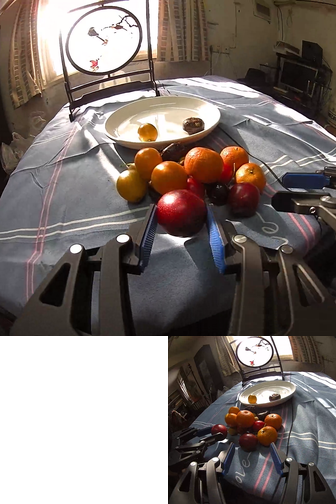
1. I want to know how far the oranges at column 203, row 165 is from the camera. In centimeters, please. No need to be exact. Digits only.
16
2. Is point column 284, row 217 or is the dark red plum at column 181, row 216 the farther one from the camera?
point column 284, row 217
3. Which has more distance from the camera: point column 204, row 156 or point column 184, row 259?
point column 204, row 156
